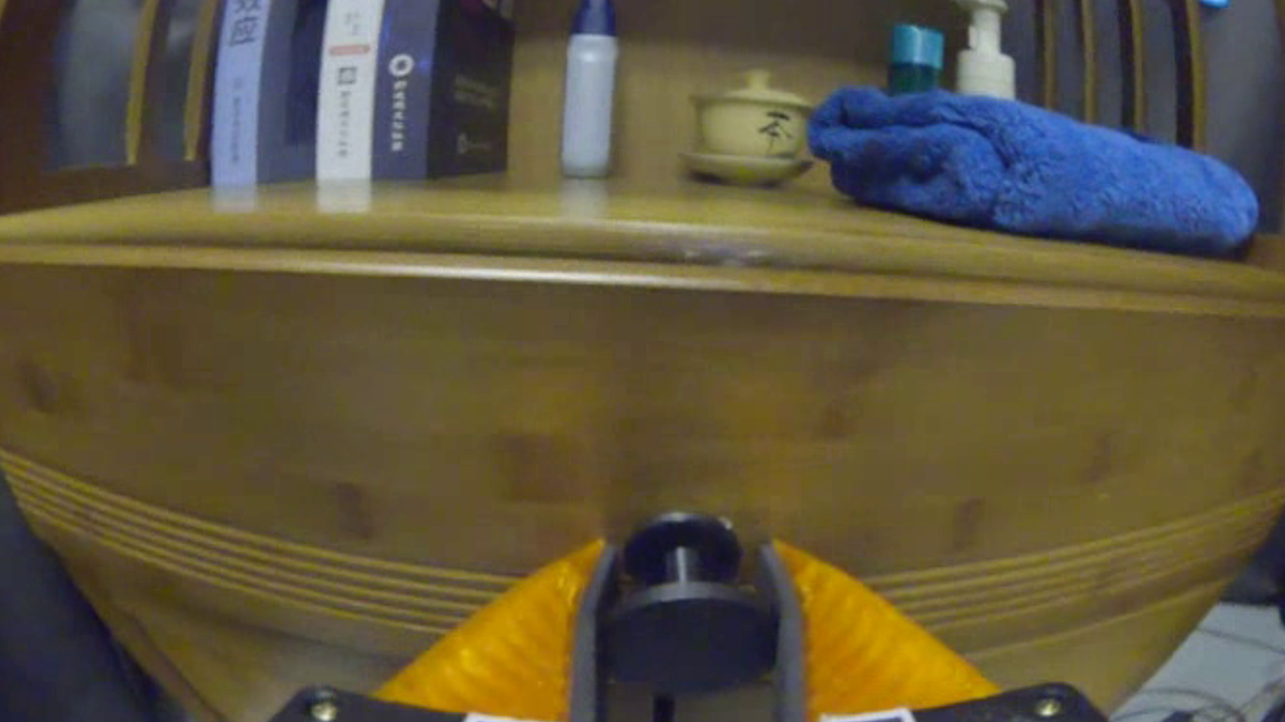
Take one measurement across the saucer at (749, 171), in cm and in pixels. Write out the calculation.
True span ~ 7.2 cm
Edge pixels: (687, 167), (805, 169)
Span in pixels = sqrt((805 - 687)**2 + (169 - 167)**2) = 118 px
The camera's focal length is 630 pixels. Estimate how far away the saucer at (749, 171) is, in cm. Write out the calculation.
Distance = focal length * true span / span in pixels = 630 * 7.2 / 118 = 38.4 cm
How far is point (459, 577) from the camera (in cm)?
14.2
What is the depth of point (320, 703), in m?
0.061
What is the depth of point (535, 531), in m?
0.139
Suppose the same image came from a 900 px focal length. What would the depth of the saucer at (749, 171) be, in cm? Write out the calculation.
Distance = focal length * true span / span in pixels = 900 * 7.2 / 118 = 54.9 cm
